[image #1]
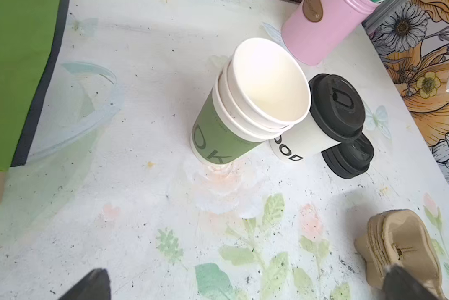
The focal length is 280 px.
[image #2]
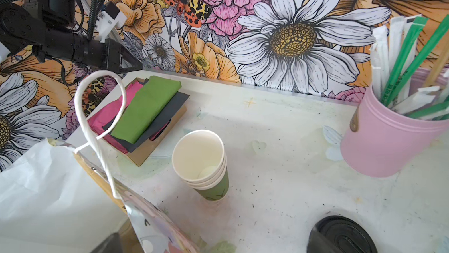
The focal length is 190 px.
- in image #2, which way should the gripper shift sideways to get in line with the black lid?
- right
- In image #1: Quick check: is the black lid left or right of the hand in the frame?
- right
